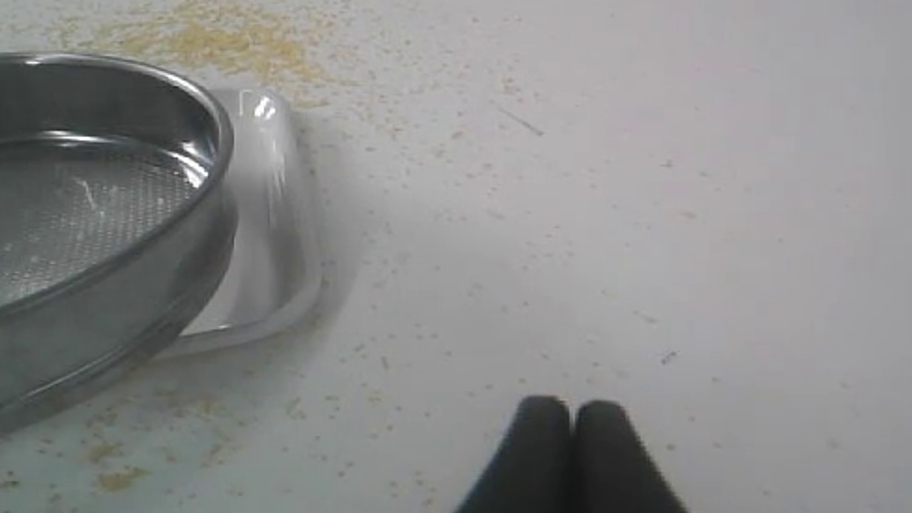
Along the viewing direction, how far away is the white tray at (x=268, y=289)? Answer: roughly 37.7 cm
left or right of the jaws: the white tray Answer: left
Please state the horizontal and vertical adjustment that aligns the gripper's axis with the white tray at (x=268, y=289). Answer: 12.0 cm left / 8.7 cm down
